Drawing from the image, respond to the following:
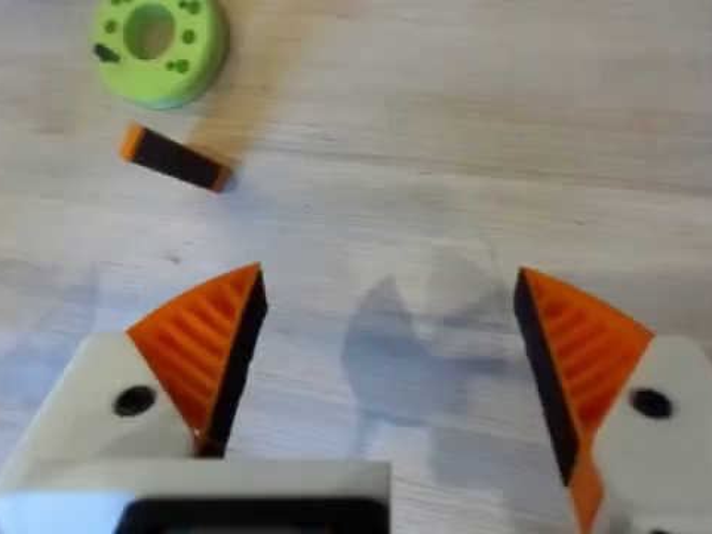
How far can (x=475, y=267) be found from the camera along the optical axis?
31.2 centimetres

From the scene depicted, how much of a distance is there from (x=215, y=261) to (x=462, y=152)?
0.17 metres

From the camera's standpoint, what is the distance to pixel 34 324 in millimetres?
384

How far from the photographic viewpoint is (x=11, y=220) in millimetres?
392

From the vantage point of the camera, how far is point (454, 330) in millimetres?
313

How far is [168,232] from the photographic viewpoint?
362 millimetres

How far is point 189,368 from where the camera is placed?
0.546ft

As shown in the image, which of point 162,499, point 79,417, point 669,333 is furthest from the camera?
point 669,333

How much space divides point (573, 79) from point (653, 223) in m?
0.09

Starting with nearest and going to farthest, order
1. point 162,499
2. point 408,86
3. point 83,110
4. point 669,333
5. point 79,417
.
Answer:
point 162,499 < point 79,417 < point 669,333 < point 408,86 < point 83,110

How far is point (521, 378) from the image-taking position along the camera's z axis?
0.991 ft

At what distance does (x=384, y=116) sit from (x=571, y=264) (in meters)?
0.14

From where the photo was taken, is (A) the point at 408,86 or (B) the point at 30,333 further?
(B) the point at 30,333

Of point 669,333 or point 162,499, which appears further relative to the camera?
point 669,333

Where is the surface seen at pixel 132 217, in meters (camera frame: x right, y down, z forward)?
(-0.149, -0.033, 0.369)

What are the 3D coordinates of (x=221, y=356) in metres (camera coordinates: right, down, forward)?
(-0.041, 0.028, 0.170)

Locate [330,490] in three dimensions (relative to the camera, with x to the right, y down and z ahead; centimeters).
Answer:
(-0.5, 4.6, 11.3)

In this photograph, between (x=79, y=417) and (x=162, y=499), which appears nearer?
(x=162, y=499)

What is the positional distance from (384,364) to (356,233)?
0.08m

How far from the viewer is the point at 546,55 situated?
0.31 meters

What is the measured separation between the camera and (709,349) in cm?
27.9

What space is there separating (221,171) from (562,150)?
20.7 centimetres

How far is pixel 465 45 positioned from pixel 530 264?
0.448 feet
